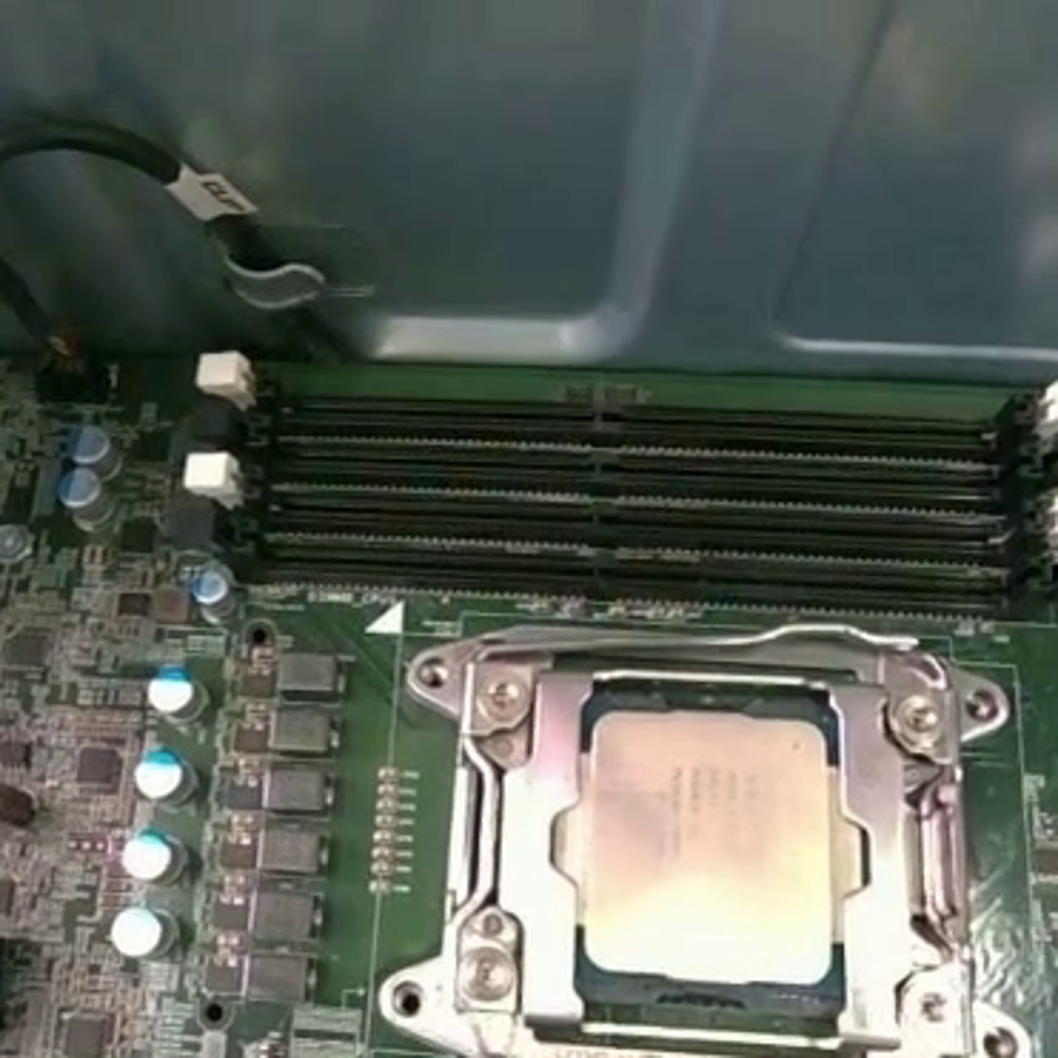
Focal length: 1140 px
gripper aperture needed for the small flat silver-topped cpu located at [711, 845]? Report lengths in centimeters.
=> 4.2 centimeters.
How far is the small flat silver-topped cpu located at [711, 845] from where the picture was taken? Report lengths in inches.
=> 7.1 inches.
